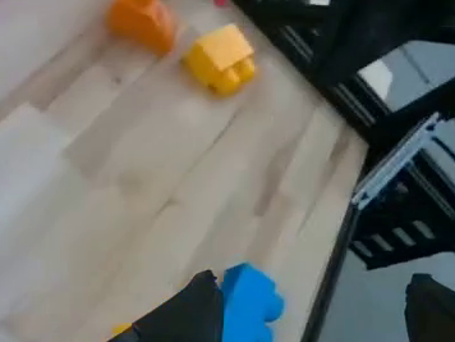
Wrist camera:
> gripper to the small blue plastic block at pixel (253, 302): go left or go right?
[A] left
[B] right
[A]
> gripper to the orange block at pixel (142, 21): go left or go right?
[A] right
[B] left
[B]
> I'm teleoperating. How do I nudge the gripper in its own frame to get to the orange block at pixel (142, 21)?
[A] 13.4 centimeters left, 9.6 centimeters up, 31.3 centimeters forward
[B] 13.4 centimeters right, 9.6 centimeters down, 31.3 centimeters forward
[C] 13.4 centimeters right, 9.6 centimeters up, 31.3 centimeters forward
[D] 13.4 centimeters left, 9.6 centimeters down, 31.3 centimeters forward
[A]
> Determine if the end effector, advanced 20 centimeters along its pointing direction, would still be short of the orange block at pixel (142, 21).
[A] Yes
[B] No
[A]
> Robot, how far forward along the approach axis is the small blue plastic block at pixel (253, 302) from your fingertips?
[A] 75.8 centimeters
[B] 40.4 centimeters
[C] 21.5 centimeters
[C]
